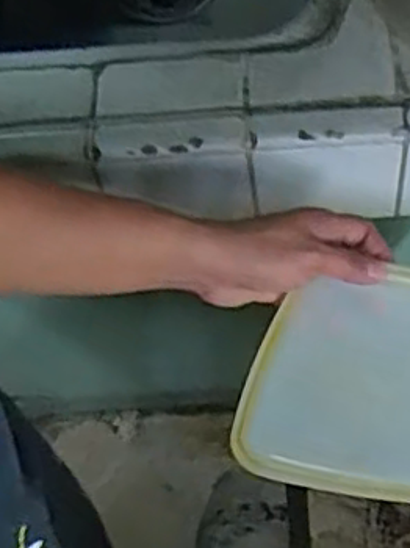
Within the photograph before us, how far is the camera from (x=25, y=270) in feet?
1.653

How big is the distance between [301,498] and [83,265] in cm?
86.7

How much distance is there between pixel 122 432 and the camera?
138.0cm

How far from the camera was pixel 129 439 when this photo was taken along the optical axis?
137.6cm

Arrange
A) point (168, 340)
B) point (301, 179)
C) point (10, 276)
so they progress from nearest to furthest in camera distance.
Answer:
1. point (10, 276)
2. point (301, 179)
3. point (168, 340)

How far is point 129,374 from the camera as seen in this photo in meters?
1.241

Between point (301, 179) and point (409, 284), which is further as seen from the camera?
point (301, 179)

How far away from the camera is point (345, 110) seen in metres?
0.614

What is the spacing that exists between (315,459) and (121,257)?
0.860 feet

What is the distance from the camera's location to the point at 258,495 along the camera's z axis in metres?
1.295

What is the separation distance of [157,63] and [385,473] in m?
0.364

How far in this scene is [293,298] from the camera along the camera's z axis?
587 mm

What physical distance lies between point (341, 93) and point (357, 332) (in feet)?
0.577

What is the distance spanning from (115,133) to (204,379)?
0.685 m

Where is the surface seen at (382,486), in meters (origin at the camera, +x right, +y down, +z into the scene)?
(0.140, 0.165, 0.688)

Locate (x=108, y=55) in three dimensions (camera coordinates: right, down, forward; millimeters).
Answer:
(-76, -174, 689)

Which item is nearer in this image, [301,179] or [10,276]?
[10,276]

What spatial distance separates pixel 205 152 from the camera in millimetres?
619

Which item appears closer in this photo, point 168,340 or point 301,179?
point 301,179

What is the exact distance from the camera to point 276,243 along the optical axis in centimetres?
52.0

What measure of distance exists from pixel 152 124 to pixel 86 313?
0.496 meters

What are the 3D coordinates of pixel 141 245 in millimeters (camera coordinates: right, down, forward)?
(-36, -17, 504)

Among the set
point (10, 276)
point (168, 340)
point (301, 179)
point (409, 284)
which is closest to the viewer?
point (10, 276)
